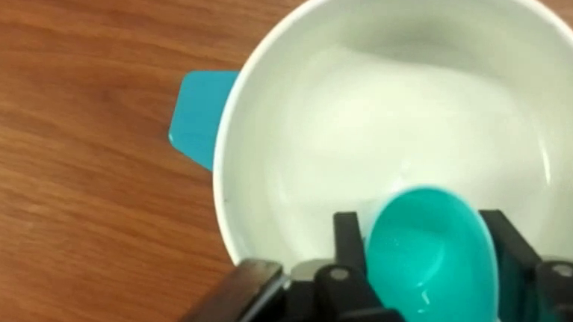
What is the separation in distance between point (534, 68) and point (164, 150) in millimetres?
156

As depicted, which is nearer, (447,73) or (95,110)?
(447,73)

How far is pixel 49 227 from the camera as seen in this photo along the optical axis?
0.862 ft

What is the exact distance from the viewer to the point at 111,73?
25.4 cm

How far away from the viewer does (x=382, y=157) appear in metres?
0.229

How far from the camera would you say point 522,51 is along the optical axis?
0.183 m

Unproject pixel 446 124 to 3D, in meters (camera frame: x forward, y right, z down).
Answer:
(0.223, 0.066, -0.015)

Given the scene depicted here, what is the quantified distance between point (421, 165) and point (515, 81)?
4.9 cm

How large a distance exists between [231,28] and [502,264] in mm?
153

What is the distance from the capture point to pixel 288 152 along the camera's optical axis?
9.15 inches

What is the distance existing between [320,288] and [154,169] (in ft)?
0.489

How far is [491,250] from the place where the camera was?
15.1cm

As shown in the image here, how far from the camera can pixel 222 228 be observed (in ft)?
0.579

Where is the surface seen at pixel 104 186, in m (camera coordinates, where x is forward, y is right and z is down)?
(0.256, -0.082, 0.012)

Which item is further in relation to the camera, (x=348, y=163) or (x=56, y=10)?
(x=56, y=10)

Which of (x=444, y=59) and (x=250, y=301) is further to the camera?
(x=444, y=59)

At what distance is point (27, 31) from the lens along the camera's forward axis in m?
0.262
